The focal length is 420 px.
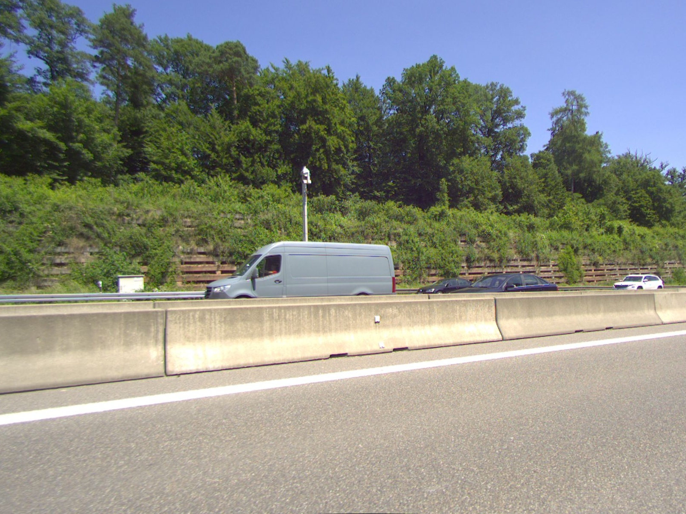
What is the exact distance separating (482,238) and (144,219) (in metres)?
29.1

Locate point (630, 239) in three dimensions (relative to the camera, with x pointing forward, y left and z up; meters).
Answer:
(51.61, -36.82, 2.15)

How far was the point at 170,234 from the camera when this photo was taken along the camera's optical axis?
27494 mm

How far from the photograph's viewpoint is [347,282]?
1536 centimetres

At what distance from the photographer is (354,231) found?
110 ft

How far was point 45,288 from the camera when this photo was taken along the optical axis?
69.3 ft

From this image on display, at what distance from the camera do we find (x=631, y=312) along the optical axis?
10.4 meters

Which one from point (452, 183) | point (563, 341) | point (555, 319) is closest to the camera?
point (563, 341)

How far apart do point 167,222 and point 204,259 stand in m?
3.18

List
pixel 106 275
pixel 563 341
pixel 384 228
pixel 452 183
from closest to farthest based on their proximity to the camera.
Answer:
pixel 563 341 < pixel 106 275 < pixel 384 228 < pixel 452 183

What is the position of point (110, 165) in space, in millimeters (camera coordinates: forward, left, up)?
(44007, 23105, 8827)

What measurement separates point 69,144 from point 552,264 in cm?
5001

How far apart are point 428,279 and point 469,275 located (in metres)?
5.06

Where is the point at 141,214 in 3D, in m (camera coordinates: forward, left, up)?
(27.19, 12.45, 2.53)

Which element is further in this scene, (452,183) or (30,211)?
(452,183)

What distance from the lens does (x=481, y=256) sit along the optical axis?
3912 centimetres

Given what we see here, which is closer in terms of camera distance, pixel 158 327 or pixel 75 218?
pixel 158 327

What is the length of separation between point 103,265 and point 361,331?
22630 millimetres

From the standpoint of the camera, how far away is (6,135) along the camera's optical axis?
43322mm

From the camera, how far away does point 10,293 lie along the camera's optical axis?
20.2 m

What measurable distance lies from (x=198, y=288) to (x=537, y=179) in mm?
61816

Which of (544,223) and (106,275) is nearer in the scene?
(106,275)

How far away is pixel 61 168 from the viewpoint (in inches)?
1708
